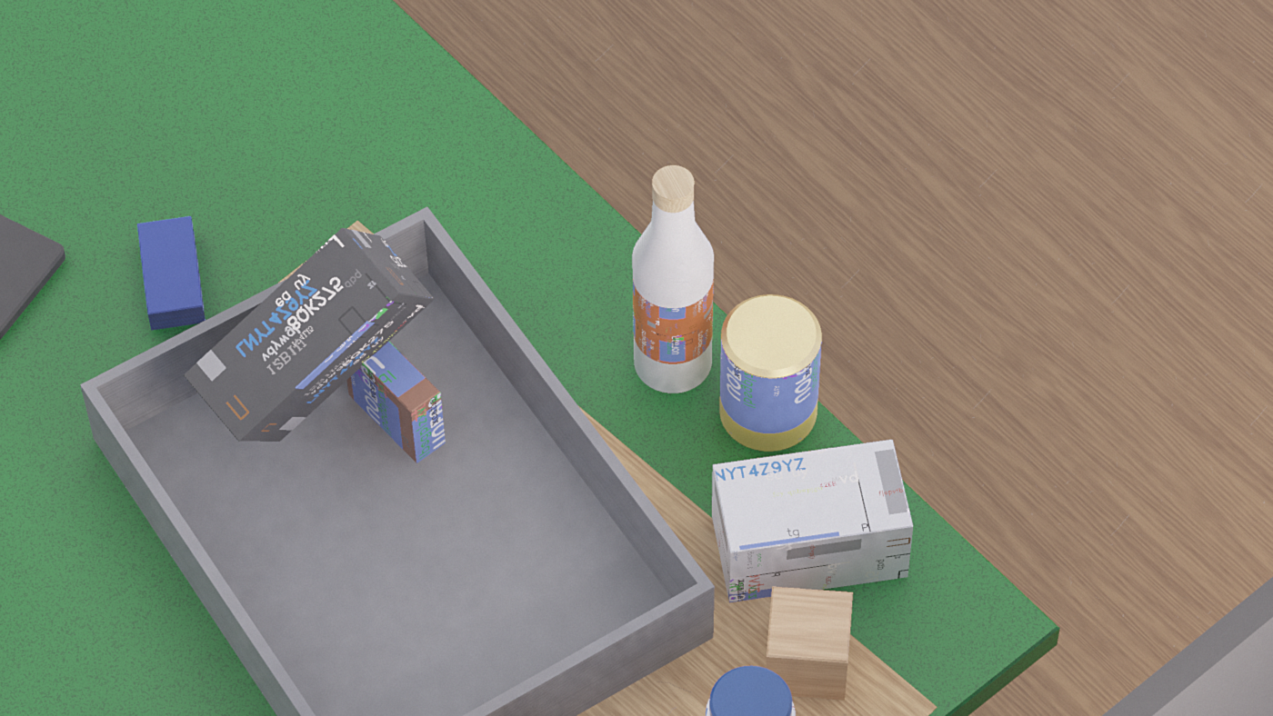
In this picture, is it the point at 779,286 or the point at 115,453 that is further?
the point at 779,286

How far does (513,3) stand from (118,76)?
115.8cm

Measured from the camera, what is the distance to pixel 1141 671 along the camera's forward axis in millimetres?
3577

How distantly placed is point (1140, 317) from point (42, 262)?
1400 mm

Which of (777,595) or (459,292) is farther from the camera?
(459,292)

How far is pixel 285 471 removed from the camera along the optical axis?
8.950 feet

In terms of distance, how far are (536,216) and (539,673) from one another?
458 mm

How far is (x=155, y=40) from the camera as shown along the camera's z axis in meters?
2.96

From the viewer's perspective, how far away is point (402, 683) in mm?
2626

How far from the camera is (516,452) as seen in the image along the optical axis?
2.73 metres

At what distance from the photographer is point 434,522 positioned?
2.70 meters

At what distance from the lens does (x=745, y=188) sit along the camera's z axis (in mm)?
3908

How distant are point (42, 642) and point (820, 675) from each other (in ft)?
1.87

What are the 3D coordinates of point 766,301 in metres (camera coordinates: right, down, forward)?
(0.096, -0.042, 2.682)

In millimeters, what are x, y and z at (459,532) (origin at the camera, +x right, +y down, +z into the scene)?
(-132, 130, 2697)

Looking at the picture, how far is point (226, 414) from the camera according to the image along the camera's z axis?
2.62m

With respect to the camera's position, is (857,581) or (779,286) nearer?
(857,581)
